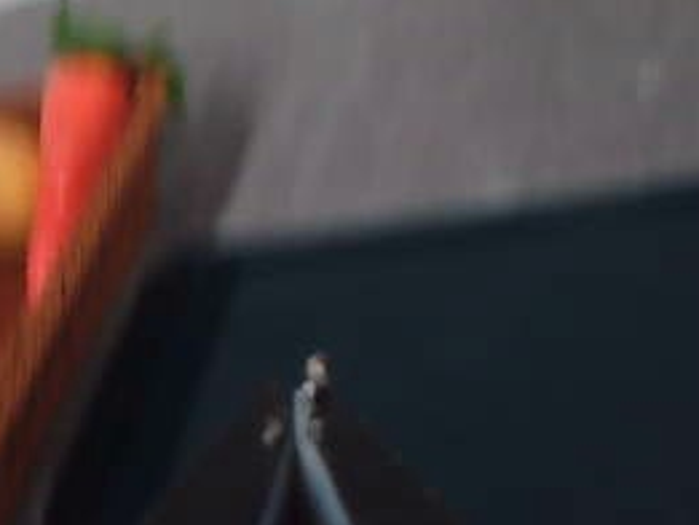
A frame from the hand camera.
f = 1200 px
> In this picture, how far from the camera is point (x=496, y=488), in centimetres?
39.9 cm
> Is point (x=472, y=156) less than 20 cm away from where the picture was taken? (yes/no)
No
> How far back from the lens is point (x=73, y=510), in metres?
0.459 m
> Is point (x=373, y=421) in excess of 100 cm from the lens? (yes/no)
No
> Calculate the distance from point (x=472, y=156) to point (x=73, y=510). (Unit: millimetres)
222 mm
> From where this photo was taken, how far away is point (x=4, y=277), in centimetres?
57.8 cm
